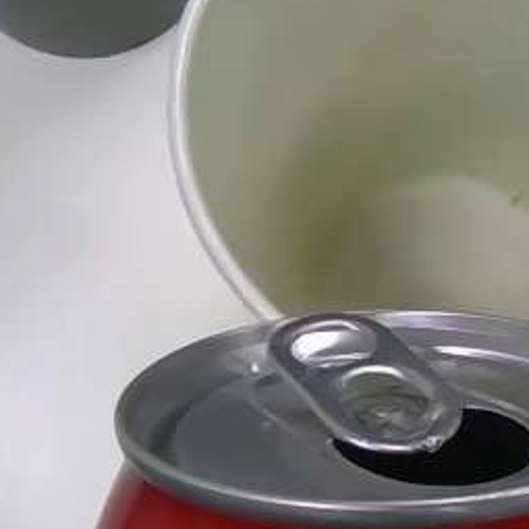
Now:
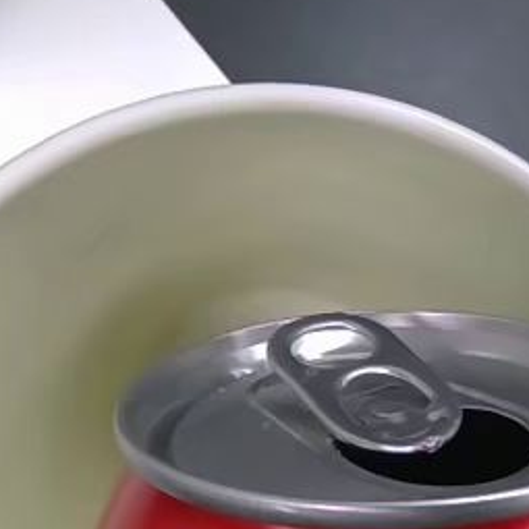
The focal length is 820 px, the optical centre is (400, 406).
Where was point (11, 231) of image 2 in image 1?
out of view
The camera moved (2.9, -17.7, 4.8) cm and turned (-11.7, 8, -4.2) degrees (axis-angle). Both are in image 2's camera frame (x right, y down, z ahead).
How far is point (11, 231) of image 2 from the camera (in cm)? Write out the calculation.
Match in image 1: out of view, so can't triangulate
Estimated depth ≈ 18.3 cm
